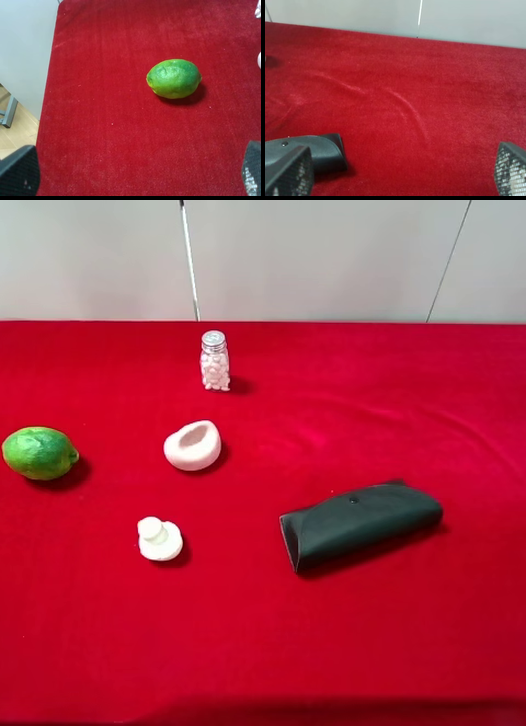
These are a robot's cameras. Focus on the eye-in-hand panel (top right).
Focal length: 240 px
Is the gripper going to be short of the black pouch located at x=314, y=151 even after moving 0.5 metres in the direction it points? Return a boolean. false
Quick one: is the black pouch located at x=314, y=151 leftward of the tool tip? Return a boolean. true
